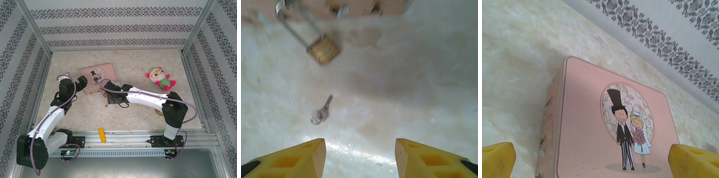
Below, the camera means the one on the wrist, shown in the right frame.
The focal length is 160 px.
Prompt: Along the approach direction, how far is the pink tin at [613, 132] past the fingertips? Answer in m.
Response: 0.103 metres.

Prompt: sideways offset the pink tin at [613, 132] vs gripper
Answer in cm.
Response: 3.0 centimetres to the right.

